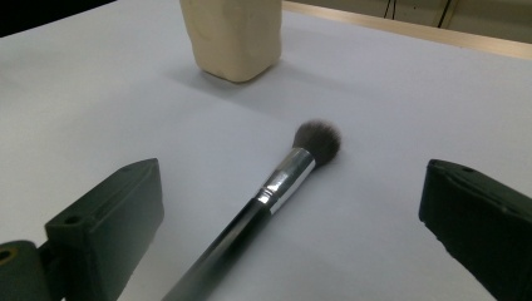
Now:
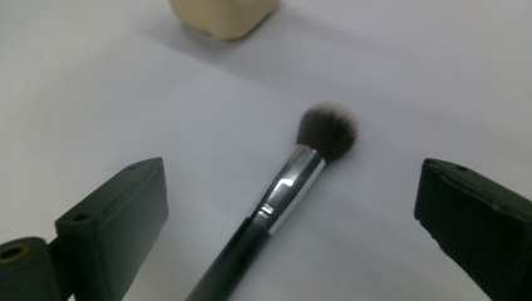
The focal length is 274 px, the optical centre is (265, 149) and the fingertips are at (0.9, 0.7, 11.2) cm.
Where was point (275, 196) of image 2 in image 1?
[274, 183]
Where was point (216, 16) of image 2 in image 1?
[230, 62]
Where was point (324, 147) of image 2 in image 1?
[315, 150]
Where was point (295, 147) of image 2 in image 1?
[290, 151]
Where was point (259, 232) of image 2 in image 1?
[259, 212]
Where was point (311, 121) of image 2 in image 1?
[305, 130]
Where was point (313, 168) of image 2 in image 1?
[305, 166]
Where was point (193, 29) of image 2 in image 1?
[210, 74]
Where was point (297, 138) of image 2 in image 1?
[293, 144]
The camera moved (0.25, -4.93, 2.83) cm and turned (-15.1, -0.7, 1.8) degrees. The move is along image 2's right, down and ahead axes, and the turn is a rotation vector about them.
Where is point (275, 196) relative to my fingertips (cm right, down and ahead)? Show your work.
Match in image 1: (274, 183)
Lens distortion: small
With the camera's turn undone = (274, 183) rotated by (15.1, 0.7, -1.8) degrees = (277, 110)
Disparity in y = 110 - 196 = -86 px
Pixels from centre = 110 - 149 = -39 px
Depth = (focal length × move down - pixels from centre × move ahead) / disparity = (274 × (-4.93) - (-39) × 2.83) / (-86) = (-1350.82 - (-110.37)) / (-86) = -1240.45 / (-86) = 14.4 cm
Right of the camera = (x - centre x) × depth / focal length = (275 - 265) × 14.4 / 274 = 0.5 cm
Down from the camera = (y - centre y) × depth / focal length = (196 - 149) × 14.4 / 274 = 2.5 cm
From the fingertips = (right, down, depth) - fingertips = (0.5, 2.5, 14.4) - (0.9, 0.7, 11.2) = (-0.4, 1.8, 3.2) cm
Between the fingers? no
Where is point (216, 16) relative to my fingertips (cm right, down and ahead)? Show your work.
Match in image 1: (230, 62)
Lens distortion: small
With the camera's turn undone = (230, 62) rotated by (15.1, 0.7, -1.8) degrees = (225, -25)
Disparity in y = -25 - 16 = -41 px
Pixels from centre = -25 - 149 = -174 px
Depth = (focal length × move down - pixels from centre × move ahead) / disparity = (274 × (-4.93) - (-174) × 2.83) / (-41) = (-1350.82 - (-492.42)) / (-41) = -858.4 / (-41) = 20.9 cm
Right of the camera = (x - centre x) × depth / focal length = (216 - 265) × 20.9 / 274 = -3.7 cm
Down from the camera = (y - centre y) × depth / focal length = (16 - 149) × 20.9 / 274 = -10.1 cm
From the fingertips = (right, down, depth) - fingertips = (-3.7, -10.1, 20.9) - (0.9, 0.7, 11.2) = (-4.6, -10.8, 9.7) cm
Between the fingers? no
